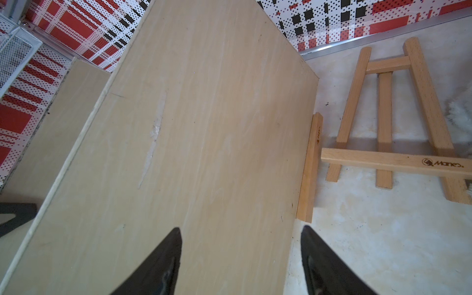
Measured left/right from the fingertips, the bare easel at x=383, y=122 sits 10 inches to the right.
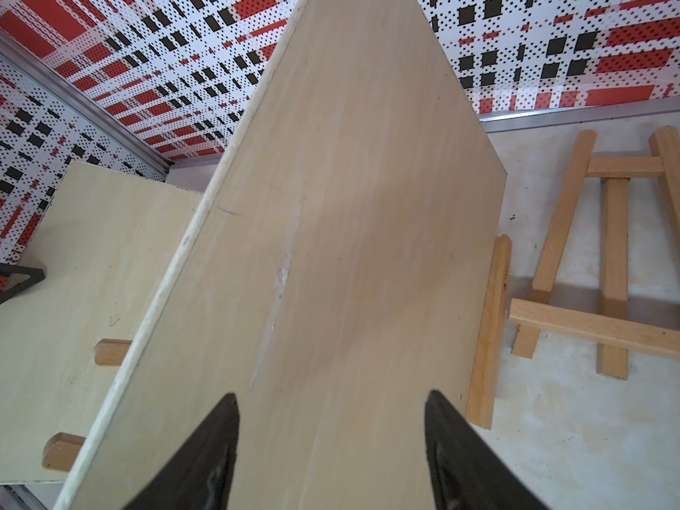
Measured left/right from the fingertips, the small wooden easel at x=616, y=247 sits 13 inches to the right.
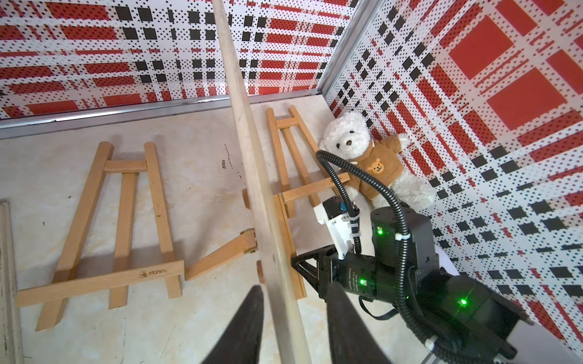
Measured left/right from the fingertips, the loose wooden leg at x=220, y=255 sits 5 inches to the left.
